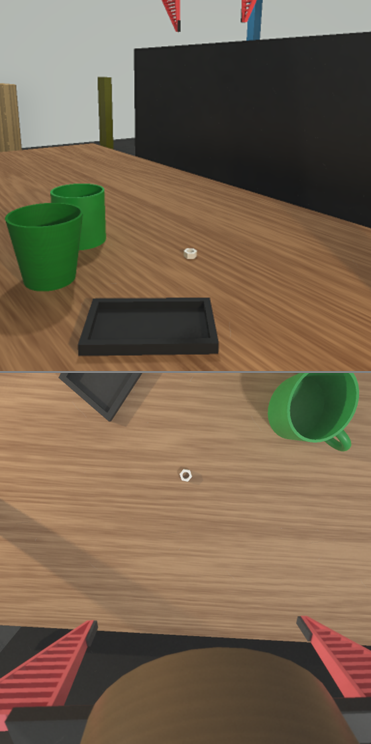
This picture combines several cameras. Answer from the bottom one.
Lining the jaws up with the nut requires a translation of 0 centimeters left and 3 centimeters up.
Aligning the TCP with the mug requires a shift to the right.
The forward offset of the nut from the gripper's fingertips along the approach axis is 30 centimeters.
In the gripper's frame, the mug sits relative to its pointing line, up or down, at 13 centimeters up.
Measured along the approach axis, the fingertips are short of the mug by 29 centimeters.
